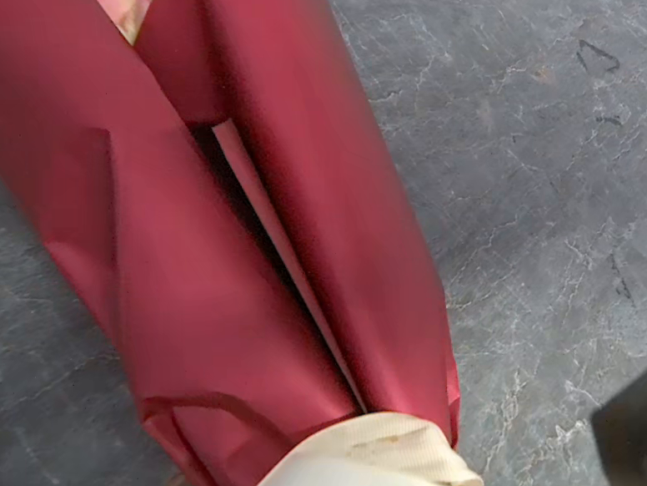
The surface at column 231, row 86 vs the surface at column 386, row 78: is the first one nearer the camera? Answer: yep
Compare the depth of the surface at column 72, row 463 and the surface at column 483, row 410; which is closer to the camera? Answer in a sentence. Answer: The surface at column 72, row 463 is nearer the lens.
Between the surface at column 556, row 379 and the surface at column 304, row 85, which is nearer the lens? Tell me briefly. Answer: The surface at column 304, row 85, I think.
